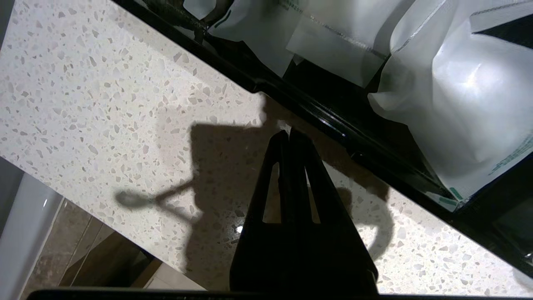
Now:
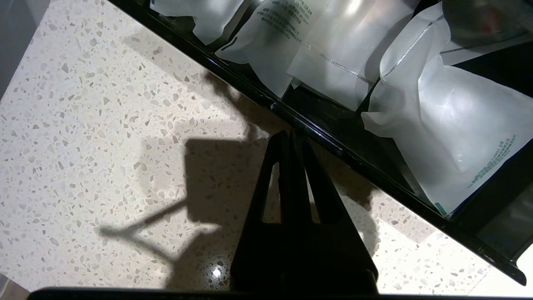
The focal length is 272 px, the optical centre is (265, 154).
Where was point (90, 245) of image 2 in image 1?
[130, 153]
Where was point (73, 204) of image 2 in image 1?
[109, 107]
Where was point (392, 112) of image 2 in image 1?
moved
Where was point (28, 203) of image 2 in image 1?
[63, 107]
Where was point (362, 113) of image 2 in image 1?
moved
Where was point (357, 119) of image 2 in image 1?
moved
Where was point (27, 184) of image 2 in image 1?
[60, 85]
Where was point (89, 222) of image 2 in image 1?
[127, 127]
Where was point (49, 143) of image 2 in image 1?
[78, 34]
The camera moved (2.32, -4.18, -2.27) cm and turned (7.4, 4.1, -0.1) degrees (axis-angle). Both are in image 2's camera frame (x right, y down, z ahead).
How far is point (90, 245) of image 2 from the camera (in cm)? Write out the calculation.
Same point in image 1: (130, 153)
Lens distortion: small
With the camera's turn undone = (130, 153) rotated by (-7.4, -4.1, 0.1) degrees = (104, 189)
Parallax in y = 189 − 245 = -56 px
Pixels from centre = 189 − 154 = 35 px
Depth = (focal length × move down − pixels from centre × move ahead) / parallax = (272 × (-4.18) − 35 × (-2.27)) / (-56) = (-1136.96 − (-79.45)) / (-56) = -1057.51 / (-56) = 18.9 cm
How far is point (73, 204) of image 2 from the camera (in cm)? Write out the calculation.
Same point in image 1: (109, 107)
Lens distortion: small
With the camera's turn undone = (109, 107) rotated by (-7.4, -4.1, 0.1) degrees = (85, 141)
Parallax in y = 141 − 204 = -63 px
Pixels from centre = 141 − 154 = -13 px
Depth = (focal length × move down − pixels from centre × move ahead) / parallax = (272 × (-4.18) − (-13) × (-2.27)) / (-63) = (-1136.96 − 29.51) / (-63) = -1166.47 / (-63) = 18.5 cm
